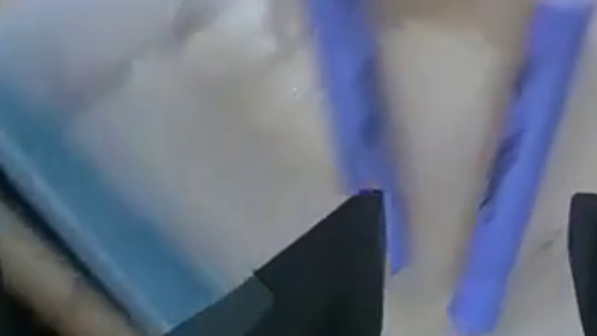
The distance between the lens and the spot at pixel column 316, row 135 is 23 cm.
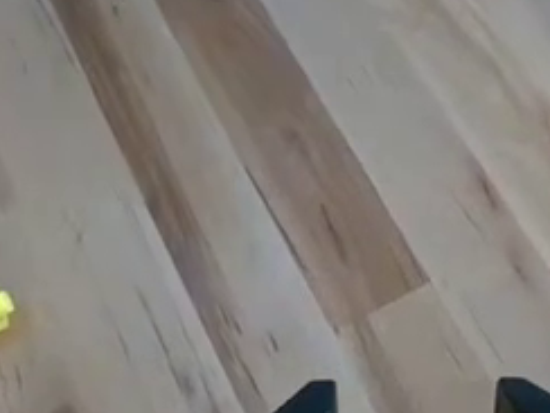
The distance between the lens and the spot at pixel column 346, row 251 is 30 cm.
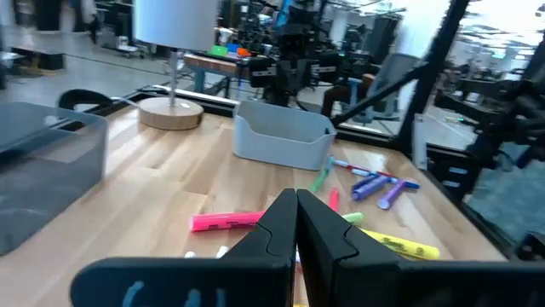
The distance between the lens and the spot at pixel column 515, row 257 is 39 cm.
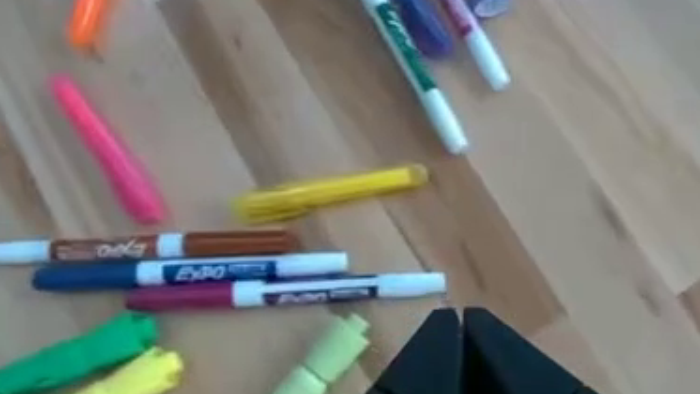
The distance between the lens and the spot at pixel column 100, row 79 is 30 cm.
